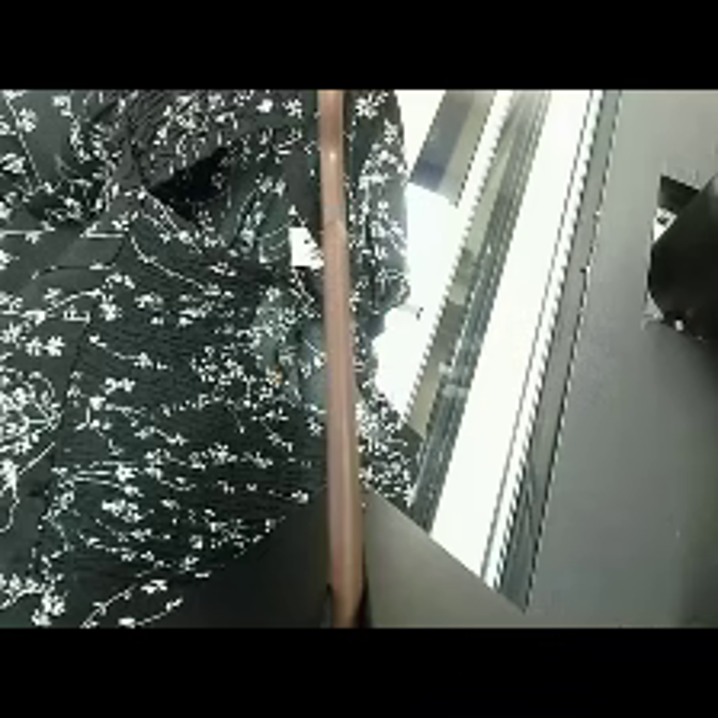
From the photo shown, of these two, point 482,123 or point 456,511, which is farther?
point 482,123

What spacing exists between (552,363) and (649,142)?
20.0cm

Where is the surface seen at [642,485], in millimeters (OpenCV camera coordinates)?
(170, 62, 425)

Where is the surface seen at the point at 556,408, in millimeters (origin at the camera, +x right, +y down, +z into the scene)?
(126, 21, 441)

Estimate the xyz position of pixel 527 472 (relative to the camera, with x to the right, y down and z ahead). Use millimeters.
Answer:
(103, 54, 415)

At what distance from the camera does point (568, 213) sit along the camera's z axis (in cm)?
52.1

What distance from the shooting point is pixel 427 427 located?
415 millimetres

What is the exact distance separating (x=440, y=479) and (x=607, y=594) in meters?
0.100

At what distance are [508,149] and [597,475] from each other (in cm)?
25.1

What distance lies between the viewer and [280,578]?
0.114 m

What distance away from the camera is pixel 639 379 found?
0.461 meters

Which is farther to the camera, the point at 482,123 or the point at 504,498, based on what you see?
the point at 482,123

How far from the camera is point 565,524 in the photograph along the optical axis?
40.2 cm

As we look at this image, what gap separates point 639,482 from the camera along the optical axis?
42.5 cm

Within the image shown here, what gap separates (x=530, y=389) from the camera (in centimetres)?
44.5

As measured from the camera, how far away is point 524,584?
0.381 m

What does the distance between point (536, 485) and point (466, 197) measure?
0.207 meters

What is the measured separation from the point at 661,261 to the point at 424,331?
167 mm

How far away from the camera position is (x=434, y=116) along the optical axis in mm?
550

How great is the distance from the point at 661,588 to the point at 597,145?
0.300m
